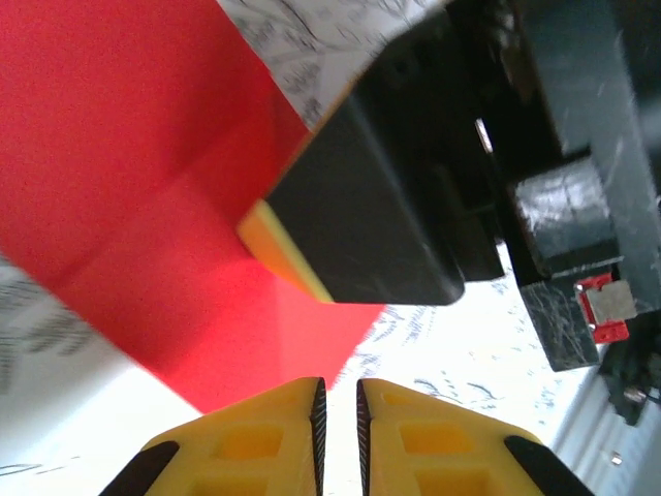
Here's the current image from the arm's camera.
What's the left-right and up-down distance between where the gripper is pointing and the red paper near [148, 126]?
Left 6 cm; up 5 cm.
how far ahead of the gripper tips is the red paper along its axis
6 cm.
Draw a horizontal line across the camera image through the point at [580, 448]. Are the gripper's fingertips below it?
No.
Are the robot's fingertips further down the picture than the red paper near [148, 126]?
Yes.
